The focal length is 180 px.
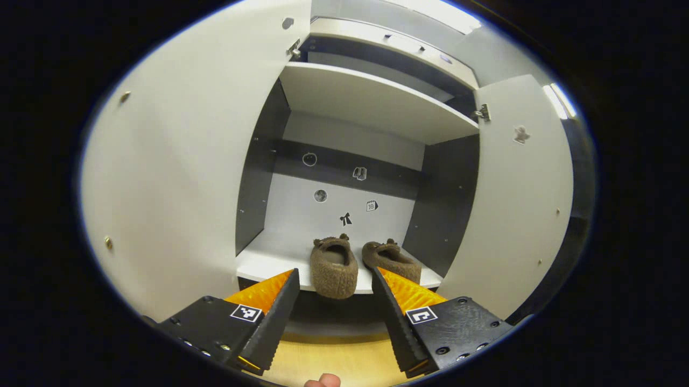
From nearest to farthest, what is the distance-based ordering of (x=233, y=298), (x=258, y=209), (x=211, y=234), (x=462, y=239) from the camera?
(x=233, y=298) < (x=211, y=234) < (x=462, y=239) < (x=258, y=209)

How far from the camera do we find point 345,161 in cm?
53.7

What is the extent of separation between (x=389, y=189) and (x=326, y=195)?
0.21 meters

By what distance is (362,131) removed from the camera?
52.7 centimetres

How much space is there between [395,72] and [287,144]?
41.9 centimetres

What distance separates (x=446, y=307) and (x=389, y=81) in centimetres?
37.4

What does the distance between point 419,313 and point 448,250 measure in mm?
365

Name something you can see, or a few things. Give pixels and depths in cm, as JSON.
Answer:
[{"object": "shoe cabinet", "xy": [344, 161], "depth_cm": 53.7}]

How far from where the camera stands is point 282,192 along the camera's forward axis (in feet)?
1.75

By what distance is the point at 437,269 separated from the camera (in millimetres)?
367

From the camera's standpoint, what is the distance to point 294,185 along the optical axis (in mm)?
534

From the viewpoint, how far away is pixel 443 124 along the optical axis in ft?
1.11

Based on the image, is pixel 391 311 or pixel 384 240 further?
pixel 384 240

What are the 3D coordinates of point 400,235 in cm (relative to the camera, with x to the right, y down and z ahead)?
(21.9, 17.3, 61.2)

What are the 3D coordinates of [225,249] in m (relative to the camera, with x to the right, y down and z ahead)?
(-0.183, 0.095, 0.211)

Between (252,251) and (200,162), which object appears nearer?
(200,162)

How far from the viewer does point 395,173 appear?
563 millimetres

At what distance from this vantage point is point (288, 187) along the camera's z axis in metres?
0.53
